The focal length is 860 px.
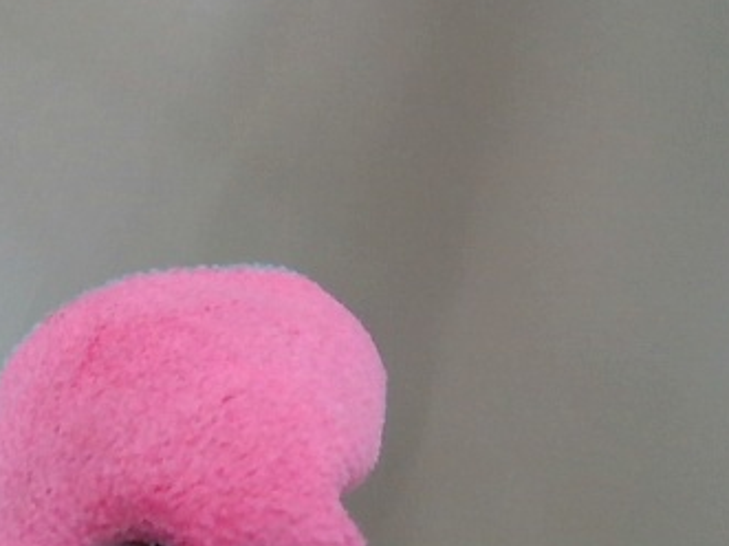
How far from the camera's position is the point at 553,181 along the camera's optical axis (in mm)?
485

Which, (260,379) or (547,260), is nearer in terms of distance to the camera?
(260,379)

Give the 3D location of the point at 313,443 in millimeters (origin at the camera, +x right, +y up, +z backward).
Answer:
(-9, -30, -155)

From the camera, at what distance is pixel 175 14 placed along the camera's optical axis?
0.43 meters

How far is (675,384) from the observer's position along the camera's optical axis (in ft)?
1.54

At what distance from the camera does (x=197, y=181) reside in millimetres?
401

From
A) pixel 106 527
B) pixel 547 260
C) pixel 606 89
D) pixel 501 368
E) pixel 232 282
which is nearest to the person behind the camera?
pixel 106 527

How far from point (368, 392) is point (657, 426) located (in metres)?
0.32

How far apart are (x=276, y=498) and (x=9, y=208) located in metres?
0.27

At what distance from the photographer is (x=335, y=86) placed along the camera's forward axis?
1.477 ft

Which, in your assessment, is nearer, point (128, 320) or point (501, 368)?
point (128, 320)

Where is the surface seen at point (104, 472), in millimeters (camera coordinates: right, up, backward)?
(-45, -35, -149)

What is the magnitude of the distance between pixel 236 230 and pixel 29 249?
0.10m

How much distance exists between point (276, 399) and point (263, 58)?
0.31m

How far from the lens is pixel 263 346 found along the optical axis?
168 mm

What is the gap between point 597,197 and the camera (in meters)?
0.49

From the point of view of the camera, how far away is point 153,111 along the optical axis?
40.4 centimetres

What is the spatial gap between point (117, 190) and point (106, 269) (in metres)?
0.04

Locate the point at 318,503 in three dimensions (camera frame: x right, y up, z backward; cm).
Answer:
(-0.8, -3.7, -14.1)

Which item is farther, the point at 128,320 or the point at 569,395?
the point at 569,395

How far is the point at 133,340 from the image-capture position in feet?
0.54

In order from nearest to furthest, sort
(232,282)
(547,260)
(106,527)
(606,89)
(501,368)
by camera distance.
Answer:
(106,527)
(232,282)
(501,368)
(547,260)
(606,89)

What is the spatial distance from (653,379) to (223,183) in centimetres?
24.3
